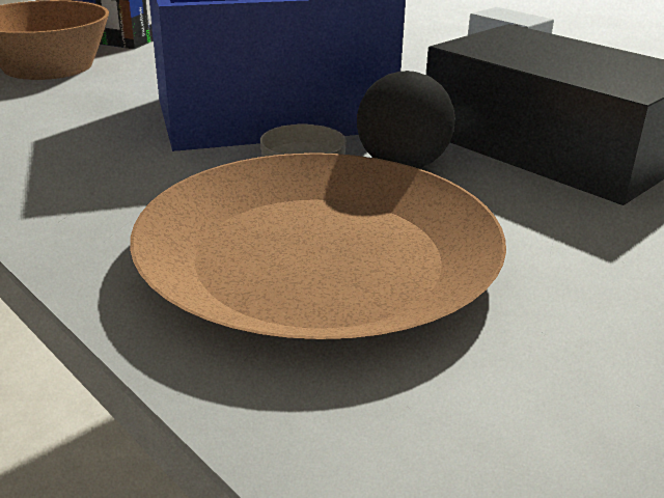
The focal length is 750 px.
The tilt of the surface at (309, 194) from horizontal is 27 deg.
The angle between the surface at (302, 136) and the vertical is 6 deg.
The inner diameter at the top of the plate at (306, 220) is 20 cm.
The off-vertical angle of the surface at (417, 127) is 14 deg.
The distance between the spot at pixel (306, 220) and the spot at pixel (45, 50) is 34 cm.
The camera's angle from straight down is 59 deg.
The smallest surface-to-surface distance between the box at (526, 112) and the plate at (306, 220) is 9 cm.
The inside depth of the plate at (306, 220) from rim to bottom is 2 cm.
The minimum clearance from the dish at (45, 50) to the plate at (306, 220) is 27 cm.
